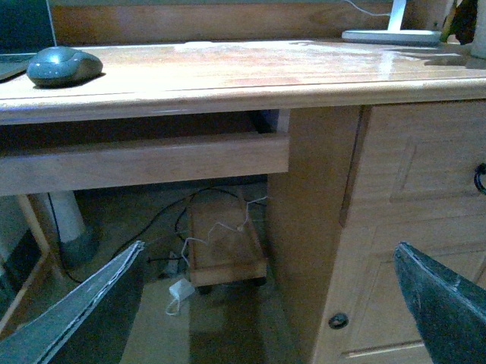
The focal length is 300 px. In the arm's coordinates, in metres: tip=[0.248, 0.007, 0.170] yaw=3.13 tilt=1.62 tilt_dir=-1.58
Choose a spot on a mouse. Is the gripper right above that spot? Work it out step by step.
Mouse: at (56, 67)
Where the gripper would land: (266, 275)
Gap right in the image ≈ -0.208 m
Gap up in the image ≈ 0.262 m
Image right, in the arm's axes = (cos(yaw), sin(yaw)) = (cos(3.13), sin(3.13)) = (-1.000, 0.012)
Image up, in the arm's axes = (-sin(yaw), cos(yaw)) = (-0.012, -1.000)
Move = gap right × image right + gap up × image up = -0.208 × (-1.000, 0.012) + 0.262 × (-0.012, -1.000) = (0.205, -0.264) m
Goal = tip + move = (0.248, 0.007) + (0.205, -0.264) = (0.453, -0.257) m
Length of the move = √(0.205² + (-0.264)²) = 0.334 m
Lined up (within 0.02 m)? 0.334 ≥ 0.02, so no
